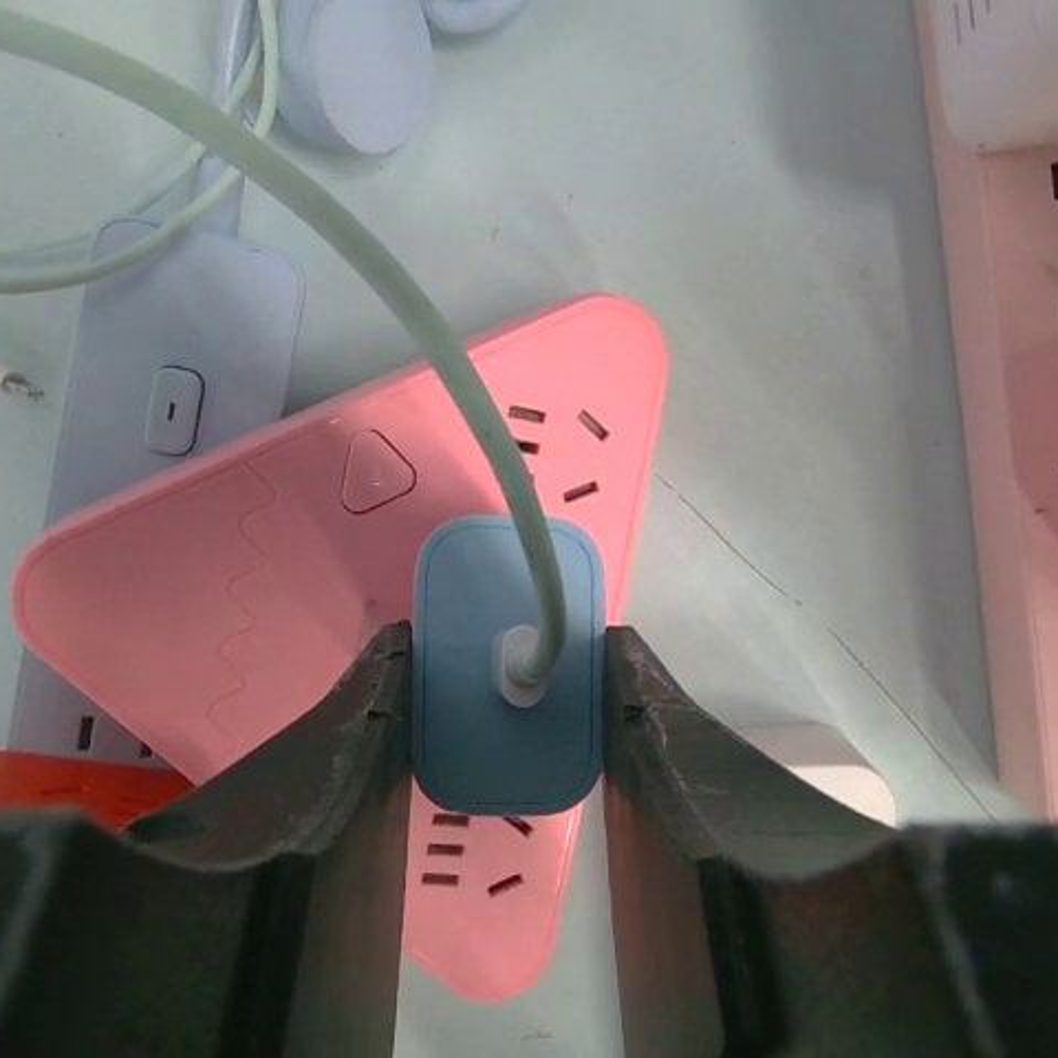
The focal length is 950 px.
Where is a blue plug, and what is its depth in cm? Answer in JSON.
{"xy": [512, 739], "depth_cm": 13.2}
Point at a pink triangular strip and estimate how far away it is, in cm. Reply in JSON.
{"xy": [294, 563], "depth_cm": 17.8}
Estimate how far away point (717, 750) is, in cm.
9.3
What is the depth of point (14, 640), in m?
0.235
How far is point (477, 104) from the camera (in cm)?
22.3
